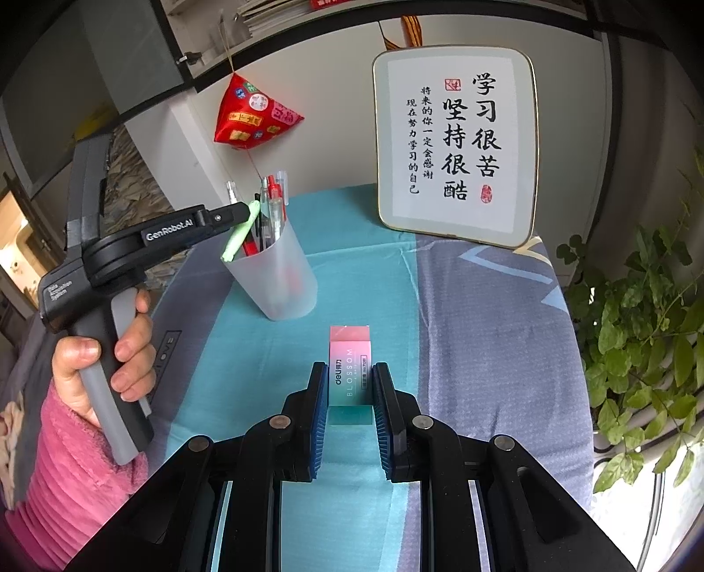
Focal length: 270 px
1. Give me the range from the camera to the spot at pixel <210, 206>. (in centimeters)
72.3 cm
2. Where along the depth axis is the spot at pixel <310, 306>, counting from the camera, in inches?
11.3 in
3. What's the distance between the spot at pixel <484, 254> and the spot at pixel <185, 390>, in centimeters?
37.5 cm
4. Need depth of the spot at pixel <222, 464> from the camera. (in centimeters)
6.4 cm
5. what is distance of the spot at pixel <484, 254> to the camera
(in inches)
10.7 in
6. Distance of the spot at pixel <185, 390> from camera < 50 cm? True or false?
true
